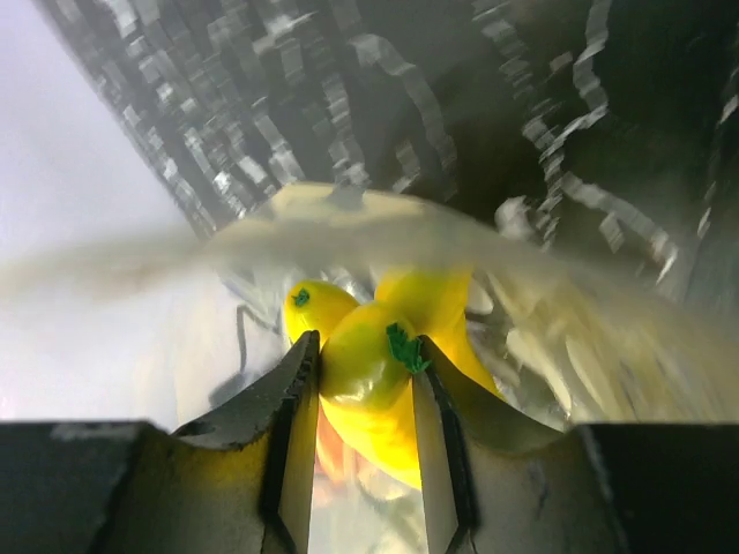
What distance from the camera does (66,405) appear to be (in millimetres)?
667

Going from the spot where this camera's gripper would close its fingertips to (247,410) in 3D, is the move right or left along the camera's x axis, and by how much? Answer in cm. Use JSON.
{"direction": "left", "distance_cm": 2.2}

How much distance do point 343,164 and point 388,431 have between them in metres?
0.13

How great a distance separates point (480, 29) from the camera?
4.68 inches

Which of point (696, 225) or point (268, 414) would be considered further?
point (696, 225)

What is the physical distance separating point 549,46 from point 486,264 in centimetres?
8.7

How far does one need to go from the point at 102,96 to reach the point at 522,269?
1.714ft

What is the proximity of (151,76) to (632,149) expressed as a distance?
13.51 inches

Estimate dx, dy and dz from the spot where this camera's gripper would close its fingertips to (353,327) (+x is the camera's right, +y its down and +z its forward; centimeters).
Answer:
(-0.4, -0.5, -0.9)

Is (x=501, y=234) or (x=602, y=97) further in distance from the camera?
(x=501, y=234)

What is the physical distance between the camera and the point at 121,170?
60.0 centimetres

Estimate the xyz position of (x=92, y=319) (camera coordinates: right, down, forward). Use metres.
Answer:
(-0.406, 0.054, 0.647)

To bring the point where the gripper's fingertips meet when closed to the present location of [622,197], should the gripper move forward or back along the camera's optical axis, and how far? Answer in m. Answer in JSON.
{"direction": "back", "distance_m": 0.028}

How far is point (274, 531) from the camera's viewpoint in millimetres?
71

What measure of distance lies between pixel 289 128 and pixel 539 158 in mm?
144

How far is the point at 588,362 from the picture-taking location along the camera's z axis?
18.1 cm

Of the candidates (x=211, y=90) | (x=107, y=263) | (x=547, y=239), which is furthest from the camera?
(x=107, y=263)

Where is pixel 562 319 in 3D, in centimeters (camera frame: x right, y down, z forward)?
(7.3, 1.4, 17.4)

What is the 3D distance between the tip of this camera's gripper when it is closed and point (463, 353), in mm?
43

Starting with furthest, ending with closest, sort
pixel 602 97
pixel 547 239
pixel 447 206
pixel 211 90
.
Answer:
pixel 211 90 → pixel 447 206 → pixel 547 239 → pixel 602 97

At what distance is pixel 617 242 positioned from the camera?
0.434 ft

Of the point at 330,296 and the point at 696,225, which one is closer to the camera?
the point at 696,225

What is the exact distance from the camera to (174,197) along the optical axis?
1.916ft

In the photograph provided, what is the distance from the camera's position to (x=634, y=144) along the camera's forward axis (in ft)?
0.36

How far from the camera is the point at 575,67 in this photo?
0.11 m

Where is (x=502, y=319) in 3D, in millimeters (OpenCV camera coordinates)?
(57, 16, 199)

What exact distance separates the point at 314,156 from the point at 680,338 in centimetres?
17.7
